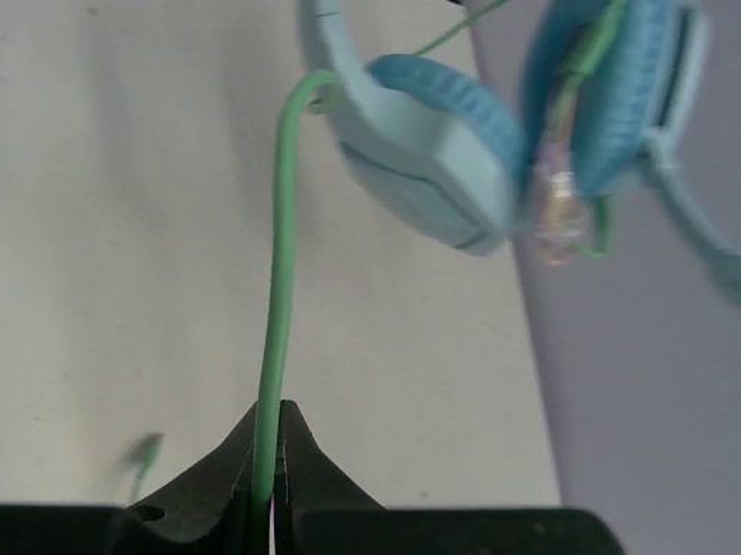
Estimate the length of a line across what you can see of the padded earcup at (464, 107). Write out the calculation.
Physical span ≈ 7.8 cm
Opposite edges: (390, 55), (526, 152)
Span in the image = √((526 − 390)² + (152 − 55)²) = 167 px
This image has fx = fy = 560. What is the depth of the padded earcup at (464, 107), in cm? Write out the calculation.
Distance from the camera = focal length × physical span ÷ span in the image = 560 × 7.8 ÷ 167 = 26.2 cm
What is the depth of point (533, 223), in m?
0.27
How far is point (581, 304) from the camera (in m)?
0.64
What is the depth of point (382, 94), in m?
0.25
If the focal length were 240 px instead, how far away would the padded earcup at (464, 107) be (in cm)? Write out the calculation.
Distance from the camera = focal length × physical span ÷ span in the image = 240 × 7.8 ÷ 167 = 11.2 cm
